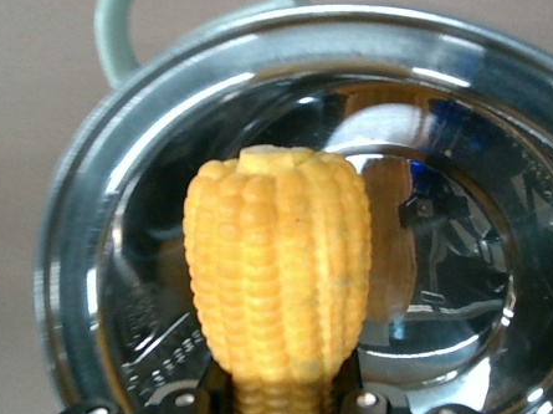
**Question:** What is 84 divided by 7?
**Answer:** 12

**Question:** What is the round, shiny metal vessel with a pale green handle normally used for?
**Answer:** Cooking food

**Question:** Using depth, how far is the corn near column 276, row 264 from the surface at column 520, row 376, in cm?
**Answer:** Approximately 17.1 centimeters.

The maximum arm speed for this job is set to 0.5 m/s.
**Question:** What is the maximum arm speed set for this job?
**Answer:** 0.5 m/s

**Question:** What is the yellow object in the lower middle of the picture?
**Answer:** An ear of corn

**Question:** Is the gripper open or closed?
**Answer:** The gripper is closed around the item it is holding.

